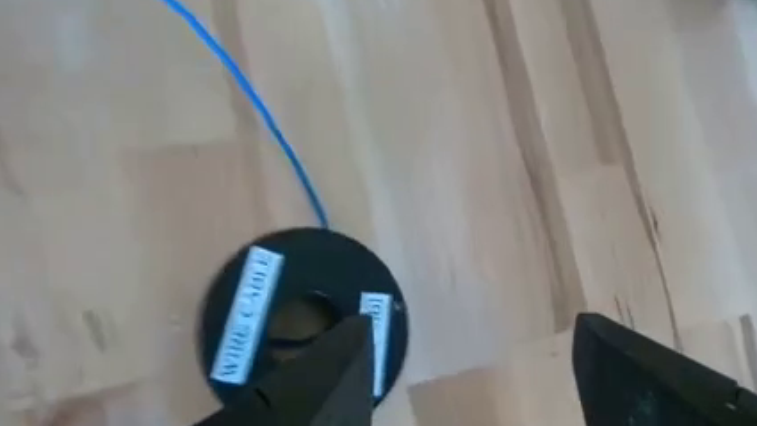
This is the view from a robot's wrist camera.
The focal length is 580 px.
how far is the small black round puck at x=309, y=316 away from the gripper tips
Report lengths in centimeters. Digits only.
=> 10.7
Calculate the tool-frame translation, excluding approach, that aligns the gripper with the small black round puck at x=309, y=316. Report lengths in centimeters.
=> left 5.1, down 3.9
